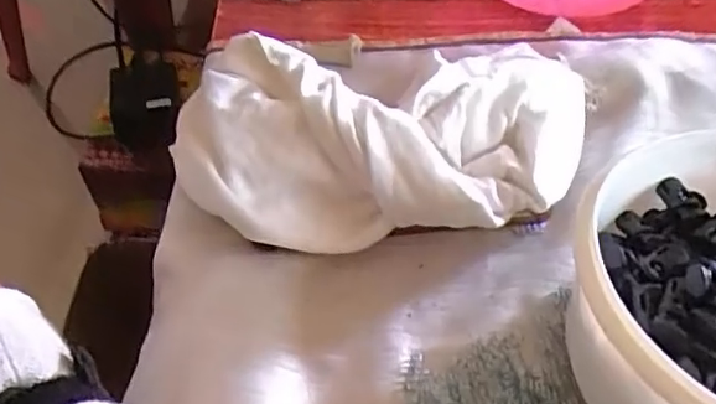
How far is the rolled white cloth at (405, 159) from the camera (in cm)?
37.6
